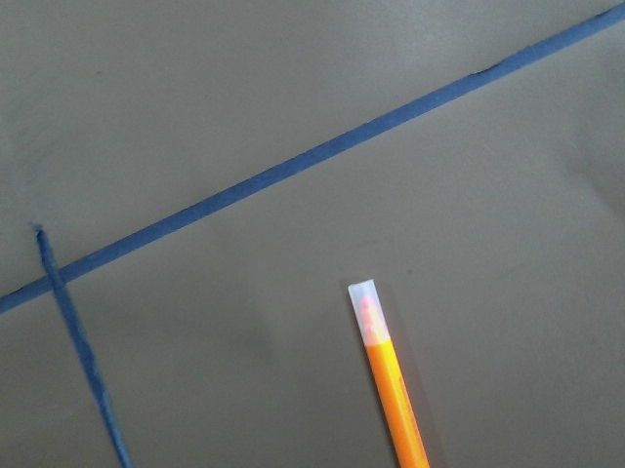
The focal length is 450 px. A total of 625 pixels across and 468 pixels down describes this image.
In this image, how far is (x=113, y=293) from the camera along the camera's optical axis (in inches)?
11.35

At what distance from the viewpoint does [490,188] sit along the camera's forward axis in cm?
27.8

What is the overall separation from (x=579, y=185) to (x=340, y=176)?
0.145 metres

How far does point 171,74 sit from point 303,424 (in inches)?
9.32

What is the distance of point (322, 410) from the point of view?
277 mm

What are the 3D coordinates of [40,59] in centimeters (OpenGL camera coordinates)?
(-18.1, 11.7, -30.0)

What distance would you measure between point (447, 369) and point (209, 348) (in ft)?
0.480

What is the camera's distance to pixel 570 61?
280mm

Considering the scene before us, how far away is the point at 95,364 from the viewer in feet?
0.940

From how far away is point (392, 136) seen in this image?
0.284 m

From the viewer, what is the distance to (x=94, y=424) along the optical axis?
0.284 m

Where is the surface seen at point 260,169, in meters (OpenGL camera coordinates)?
(-0.033, 0.043, -0.287)

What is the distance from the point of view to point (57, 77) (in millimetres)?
299

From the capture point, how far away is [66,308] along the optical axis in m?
0.290

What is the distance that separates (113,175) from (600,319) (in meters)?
0.313

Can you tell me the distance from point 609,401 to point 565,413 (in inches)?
1.06

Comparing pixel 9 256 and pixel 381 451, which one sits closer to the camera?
pixel 381 451

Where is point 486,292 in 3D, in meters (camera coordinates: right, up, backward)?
(0.105, -0.034, -0.275)

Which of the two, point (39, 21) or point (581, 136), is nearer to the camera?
point (581, 136)

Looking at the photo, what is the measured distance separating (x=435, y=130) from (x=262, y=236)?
0.126 m
